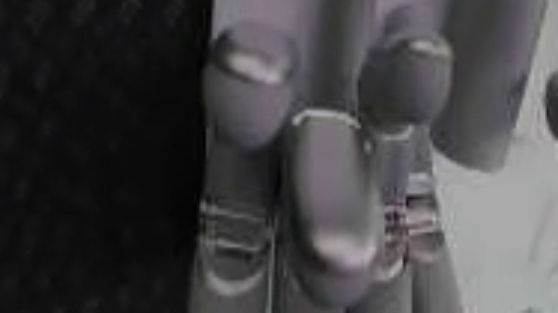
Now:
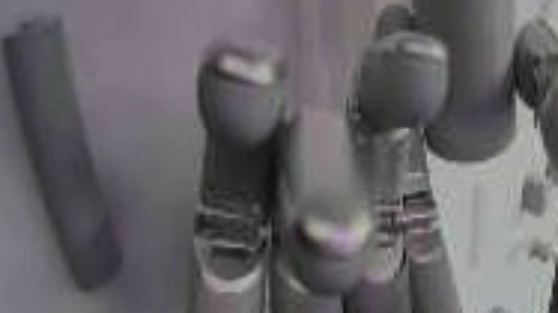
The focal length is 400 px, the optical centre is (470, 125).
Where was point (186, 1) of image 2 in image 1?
out of view
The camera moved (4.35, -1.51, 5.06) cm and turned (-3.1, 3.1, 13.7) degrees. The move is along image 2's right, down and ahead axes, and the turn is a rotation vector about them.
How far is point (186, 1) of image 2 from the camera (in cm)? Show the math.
In image 1: out of view, so can't triangulate
Estimated depth ≈ 8.7 cm
